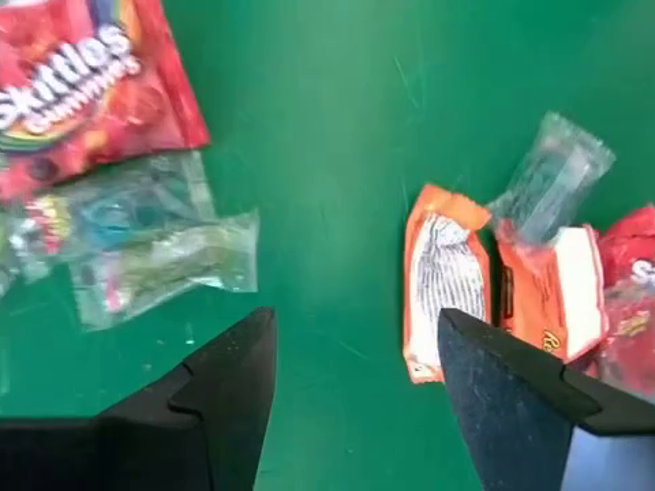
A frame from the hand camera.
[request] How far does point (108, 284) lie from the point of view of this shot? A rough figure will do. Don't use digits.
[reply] one hundred seventy-two millimetres
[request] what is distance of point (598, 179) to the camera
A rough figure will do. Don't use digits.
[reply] two hundred eleven millimetres
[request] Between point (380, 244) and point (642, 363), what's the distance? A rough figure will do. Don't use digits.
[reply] one hundred thirty millimetres
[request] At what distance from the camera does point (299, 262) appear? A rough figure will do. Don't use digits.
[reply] one hundred ninety-two millimetres
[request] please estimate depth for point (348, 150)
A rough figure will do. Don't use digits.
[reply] one hundred ninety-eight millimetres
